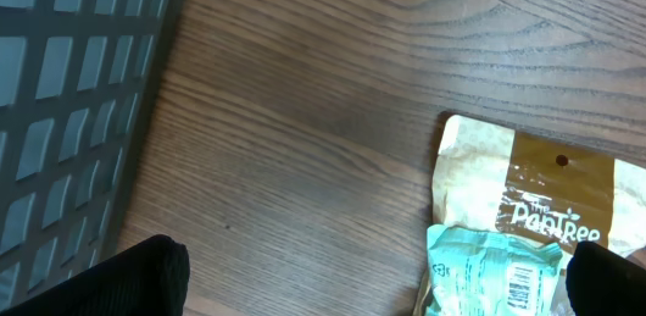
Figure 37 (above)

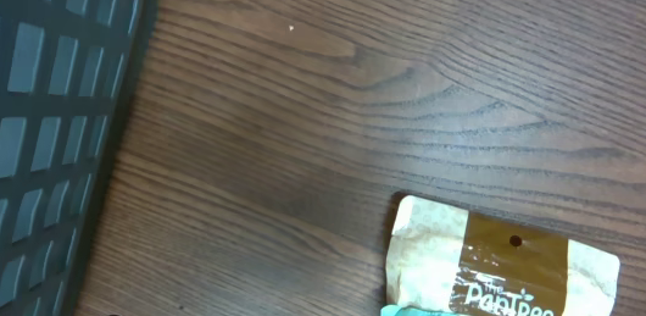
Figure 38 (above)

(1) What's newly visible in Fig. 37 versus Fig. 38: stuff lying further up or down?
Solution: Down.
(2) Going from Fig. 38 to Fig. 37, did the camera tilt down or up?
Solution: Down.
